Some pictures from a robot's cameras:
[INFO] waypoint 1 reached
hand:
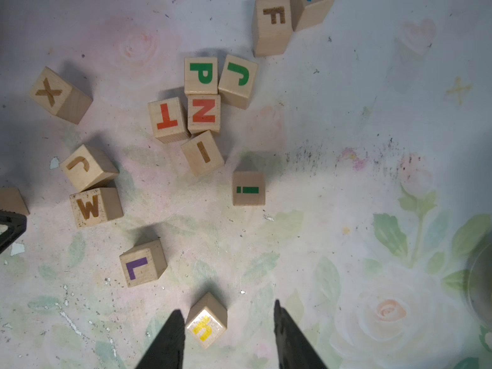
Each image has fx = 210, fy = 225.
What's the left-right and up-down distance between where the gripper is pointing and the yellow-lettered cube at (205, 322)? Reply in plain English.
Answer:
Roughly 1.7 centimetres to the left and 10.1 centimetres down.
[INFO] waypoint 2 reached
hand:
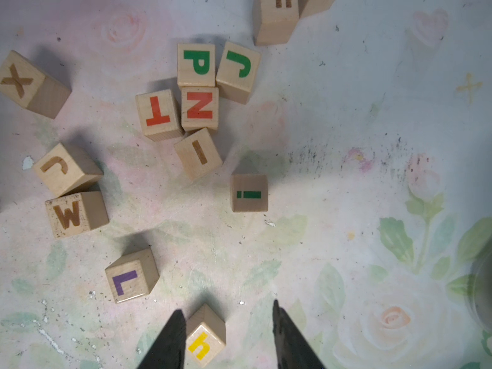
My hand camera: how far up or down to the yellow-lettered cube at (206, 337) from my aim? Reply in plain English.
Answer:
You need 9.5 centimetres down.
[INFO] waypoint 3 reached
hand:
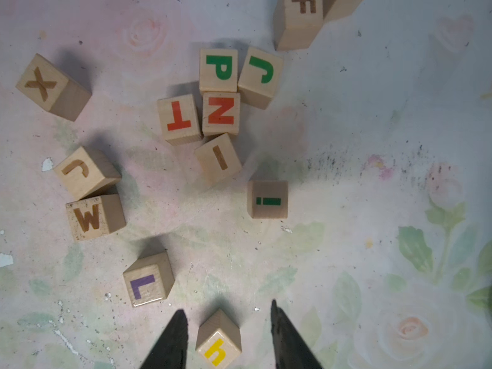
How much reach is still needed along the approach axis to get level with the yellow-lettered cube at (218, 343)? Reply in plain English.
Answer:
Roughly 4.6 centimetres ahead of the tips.
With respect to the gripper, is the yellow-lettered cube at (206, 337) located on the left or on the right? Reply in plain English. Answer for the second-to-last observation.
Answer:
Pretty sure it's left.
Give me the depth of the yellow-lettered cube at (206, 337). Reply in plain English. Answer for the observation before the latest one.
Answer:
18.2 centimetres from the camera.
